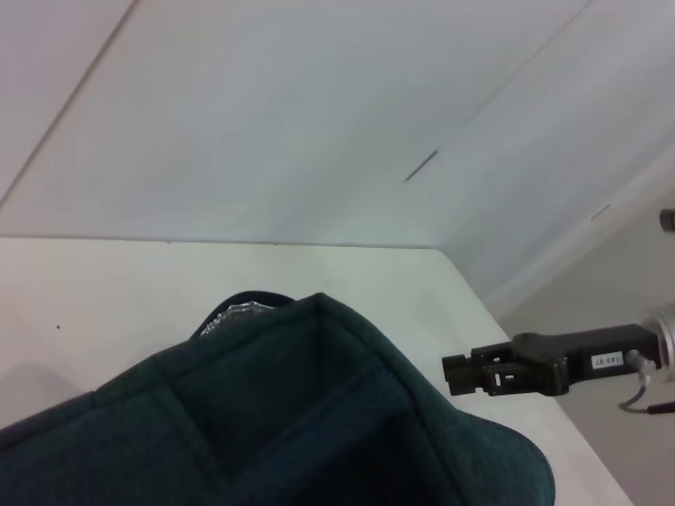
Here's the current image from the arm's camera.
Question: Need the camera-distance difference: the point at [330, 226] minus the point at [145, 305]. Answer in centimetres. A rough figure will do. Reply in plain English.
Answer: 20 centimetres farther.

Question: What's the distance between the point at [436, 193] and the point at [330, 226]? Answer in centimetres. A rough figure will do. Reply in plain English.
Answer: Estimated: 15 centimetres.

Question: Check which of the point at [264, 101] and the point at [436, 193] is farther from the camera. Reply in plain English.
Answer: The point at [436, 193] lies farther out.

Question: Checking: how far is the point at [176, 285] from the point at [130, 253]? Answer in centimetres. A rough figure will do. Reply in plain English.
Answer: That's roughly 4 centimetres.

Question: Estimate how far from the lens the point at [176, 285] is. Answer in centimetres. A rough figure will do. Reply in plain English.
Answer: Approximately 50 centimetres.

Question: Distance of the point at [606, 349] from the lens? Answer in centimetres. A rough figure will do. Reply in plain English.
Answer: 56 centimetres or so.

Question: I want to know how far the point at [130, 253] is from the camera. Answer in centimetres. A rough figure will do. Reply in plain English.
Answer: It's 49 centimetres away.

